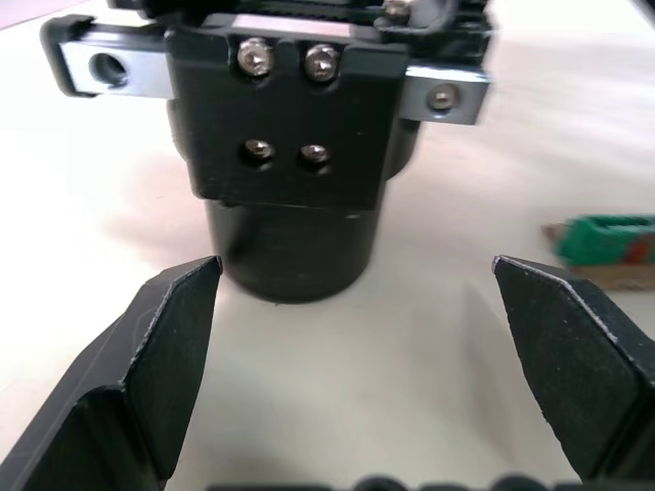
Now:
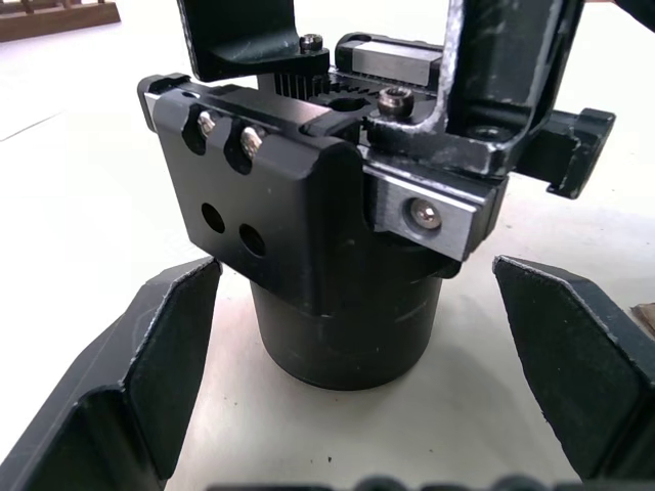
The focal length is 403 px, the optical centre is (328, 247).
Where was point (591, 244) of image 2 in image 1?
[523, 175]
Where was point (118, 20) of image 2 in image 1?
out of view
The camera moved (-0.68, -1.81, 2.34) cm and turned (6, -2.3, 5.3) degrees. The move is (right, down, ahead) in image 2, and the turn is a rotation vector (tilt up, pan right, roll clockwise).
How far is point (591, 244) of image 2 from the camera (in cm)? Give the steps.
Match in image 1: (523, 175)
Lens distortion: small
With the camera's turn undone = (523, 175) rotated by (-6, 2.3, -5.3) degrees = (534, 198)
Disparity in x = 534 - 591 = -57 px
Pixels from centre = 534 - 328 = 206 px
Depth = (focal length * move right - pixels from centre * move ahead) / disparity = (403 * (-0.68) - 206 * 2.34) / (-57) = (-274.04 - 482.04) / (-57) = -756.08 / (-57) = 13.3 cm
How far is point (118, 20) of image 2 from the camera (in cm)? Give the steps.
Match in image 1: out of view, so can't triangulate
Estimated depth ~ 40.9 cm
